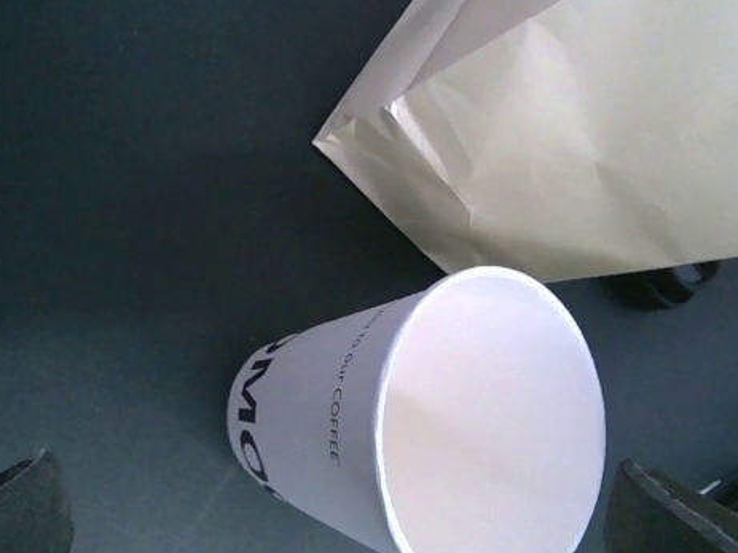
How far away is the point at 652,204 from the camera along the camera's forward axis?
0.703ft

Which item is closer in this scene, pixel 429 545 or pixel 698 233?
pixel 429 545

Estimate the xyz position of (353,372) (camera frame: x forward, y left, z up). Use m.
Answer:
(0.160, 0.004, -0.024)

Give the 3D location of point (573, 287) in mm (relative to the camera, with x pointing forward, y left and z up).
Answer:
(376, -120, -7)

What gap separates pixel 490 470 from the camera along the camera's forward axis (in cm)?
21.1

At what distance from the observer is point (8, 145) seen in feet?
0.657

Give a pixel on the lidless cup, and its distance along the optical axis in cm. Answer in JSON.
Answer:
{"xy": [421, 429], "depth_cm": 24.3}

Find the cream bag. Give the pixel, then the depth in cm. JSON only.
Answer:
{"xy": [620, 104], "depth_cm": 19.0}

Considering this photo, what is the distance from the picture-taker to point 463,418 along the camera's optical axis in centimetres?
22.7

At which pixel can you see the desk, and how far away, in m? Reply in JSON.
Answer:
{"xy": [64, 134], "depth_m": 0.212}

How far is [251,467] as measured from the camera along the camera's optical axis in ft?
0.733

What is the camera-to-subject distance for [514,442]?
20.9 cm

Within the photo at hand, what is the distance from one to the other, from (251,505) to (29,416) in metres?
0.088

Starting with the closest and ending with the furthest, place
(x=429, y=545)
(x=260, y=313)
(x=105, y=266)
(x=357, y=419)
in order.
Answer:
(x=357, y=419) → (x=429, y=545) → (x=105, y=266) → (x=260, y=313)

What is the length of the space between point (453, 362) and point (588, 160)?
8.3cm

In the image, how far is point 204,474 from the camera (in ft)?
0.744

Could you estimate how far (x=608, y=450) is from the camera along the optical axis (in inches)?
14.81

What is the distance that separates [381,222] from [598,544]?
0.227 m

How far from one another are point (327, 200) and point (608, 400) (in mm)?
222

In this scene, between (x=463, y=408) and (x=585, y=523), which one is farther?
(x=463, y=408)
